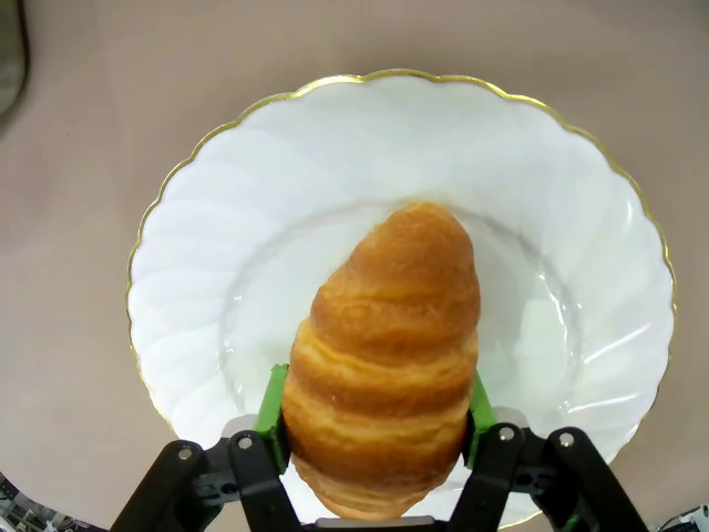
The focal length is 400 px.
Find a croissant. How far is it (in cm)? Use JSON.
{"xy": [378, 392], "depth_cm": 9.9}
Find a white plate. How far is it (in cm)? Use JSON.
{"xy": [249, 224], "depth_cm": 12.5}
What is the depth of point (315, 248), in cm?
12.8
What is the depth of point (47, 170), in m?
0.139
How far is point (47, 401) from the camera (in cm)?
21.5
